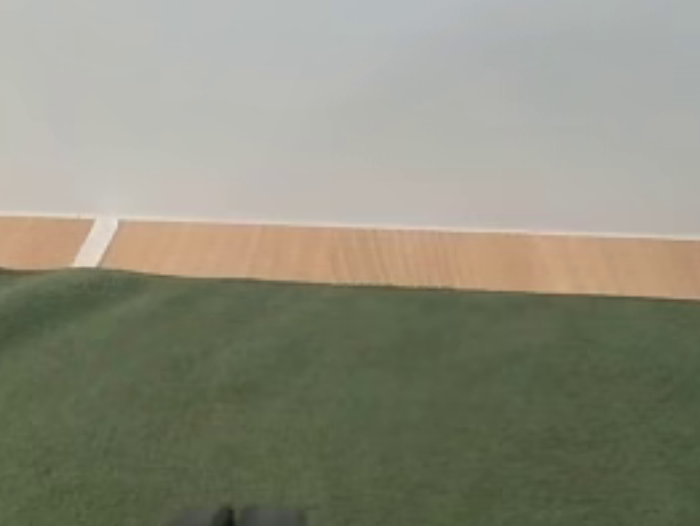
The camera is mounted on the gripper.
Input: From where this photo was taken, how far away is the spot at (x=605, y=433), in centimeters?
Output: 35.1 centimeters
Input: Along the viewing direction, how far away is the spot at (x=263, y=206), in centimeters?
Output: 49.7 centimeters
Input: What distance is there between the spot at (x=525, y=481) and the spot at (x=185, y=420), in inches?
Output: 4.6 inches
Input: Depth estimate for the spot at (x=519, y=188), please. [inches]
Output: 19.0 inches
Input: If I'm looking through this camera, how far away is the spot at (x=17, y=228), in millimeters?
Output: 495 millimeters
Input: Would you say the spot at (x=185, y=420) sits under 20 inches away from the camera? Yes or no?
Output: yes
